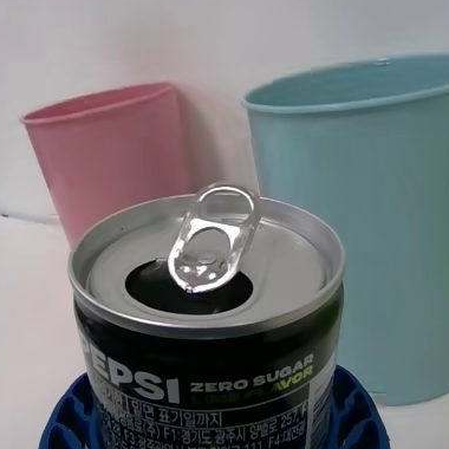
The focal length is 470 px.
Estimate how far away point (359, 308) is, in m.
0.306
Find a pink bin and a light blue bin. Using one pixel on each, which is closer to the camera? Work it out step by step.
Pink bin: at (95, 157), depth ~ 43.7 cm
Light blue bin: at (402, 168), depth ~ 25.9 cm
Depths: 25.9 < 43.7
Answer: light blue bin
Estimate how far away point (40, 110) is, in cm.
52.0
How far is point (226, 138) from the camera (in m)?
0.507
